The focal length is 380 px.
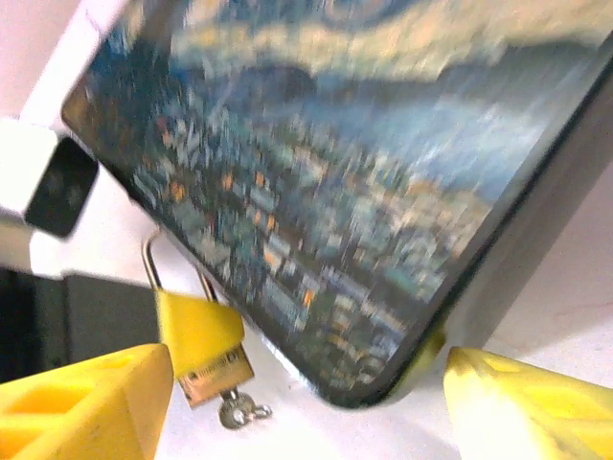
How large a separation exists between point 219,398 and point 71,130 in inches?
6.41

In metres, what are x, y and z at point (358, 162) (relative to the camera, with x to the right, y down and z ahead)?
(0.015, -0.018, 0.102)

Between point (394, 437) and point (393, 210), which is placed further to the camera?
point (394, 437)

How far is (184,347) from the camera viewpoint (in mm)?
139

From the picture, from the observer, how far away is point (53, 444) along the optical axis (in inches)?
2.13

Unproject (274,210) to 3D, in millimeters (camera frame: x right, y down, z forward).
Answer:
(-9, -5, 112)

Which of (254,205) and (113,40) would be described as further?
(113,40)

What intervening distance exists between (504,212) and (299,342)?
0.061 meters

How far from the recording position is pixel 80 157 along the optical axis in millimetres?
175

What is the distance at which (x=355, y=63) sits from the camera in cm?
11.1

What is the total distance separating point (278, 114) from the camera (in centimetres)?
12.1

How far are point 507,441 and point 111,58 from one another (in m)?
0.229

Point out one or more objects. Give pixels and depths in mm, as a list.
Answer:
- key (241, 411): 160 mm

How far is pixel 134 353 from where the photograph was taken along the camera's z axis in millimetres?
85

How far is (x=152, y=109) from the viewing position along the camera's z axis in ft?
0.526

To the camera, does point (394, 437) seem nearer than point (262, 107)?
No

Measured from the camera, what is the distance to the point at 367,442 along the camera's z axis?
15.4 cm

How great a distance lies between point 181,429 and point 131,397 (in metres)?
0.157
